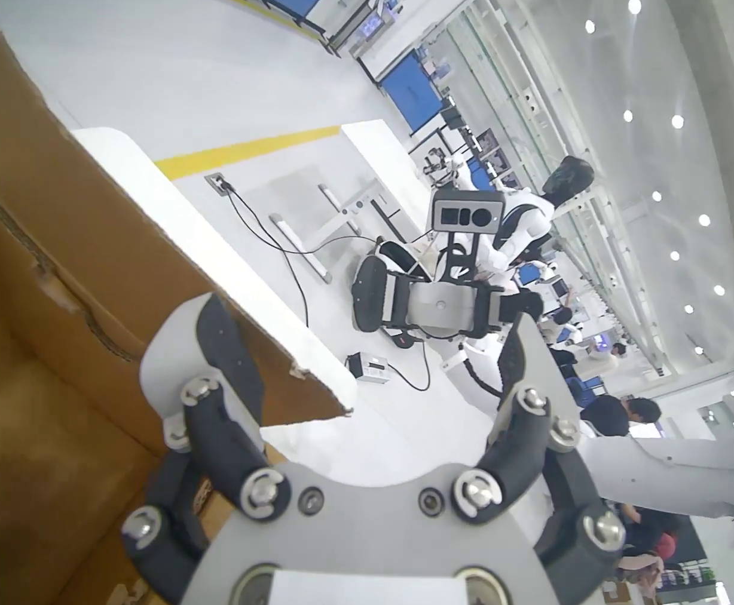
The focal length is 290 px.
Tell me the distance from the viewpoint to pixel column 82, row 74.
~105.6 centimeters.
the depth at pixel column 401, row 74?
~486.7 centimeters.
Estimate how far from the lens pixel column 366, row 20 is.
~401.0 centimeters.
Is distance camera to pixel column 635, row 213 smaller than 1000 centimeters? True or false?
True.
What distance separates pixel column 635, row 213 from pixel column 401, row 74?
~496.6 centimeters.
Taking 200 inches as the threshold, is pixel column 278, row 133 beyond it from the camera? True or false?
False.
